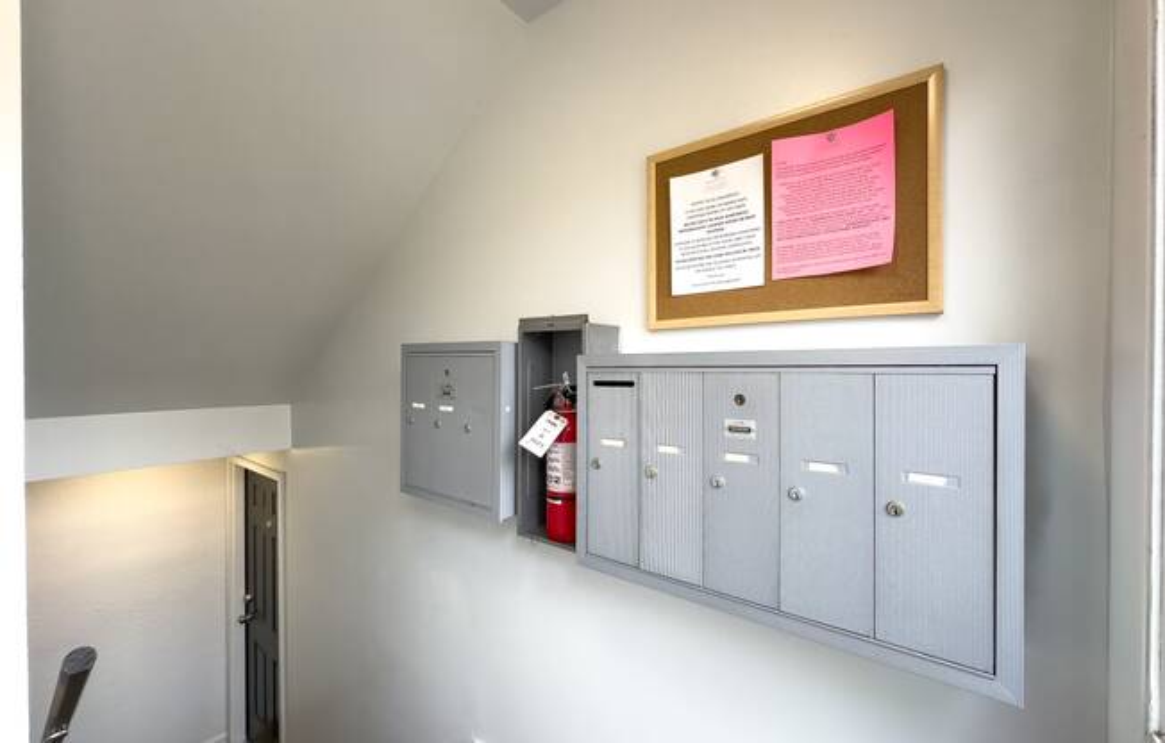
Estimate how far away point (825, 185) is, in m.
0.90
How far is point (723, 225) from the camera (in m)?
1.05
